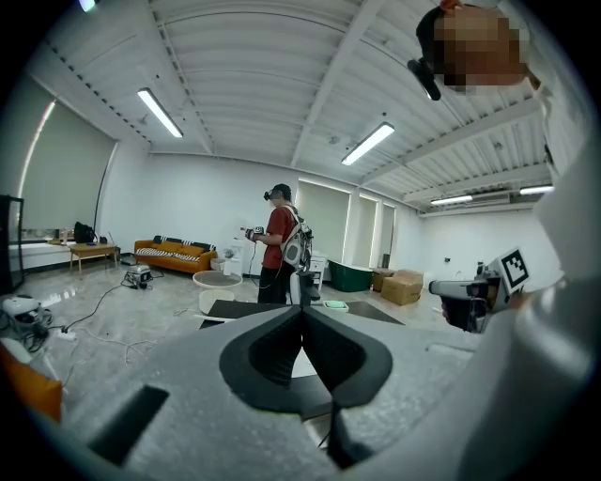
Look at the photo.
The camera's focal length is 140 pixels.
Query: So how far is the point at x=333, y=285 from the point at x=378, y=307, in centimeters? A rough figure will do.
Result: 118 centimeters
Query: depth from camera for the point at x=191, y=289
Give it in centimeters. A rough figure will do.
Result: 185 centimeters
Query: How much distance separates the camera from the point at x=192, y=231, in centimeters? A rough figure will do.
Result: 271 centimeters
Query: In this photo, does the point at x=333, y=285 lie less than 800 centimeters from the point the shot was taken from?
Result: yes
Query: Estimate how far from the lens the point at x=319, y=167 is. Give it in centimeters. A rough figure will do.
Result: 320 centimeters
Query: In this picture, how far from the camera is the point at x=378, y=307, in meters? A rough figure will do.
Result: 2.26 meters
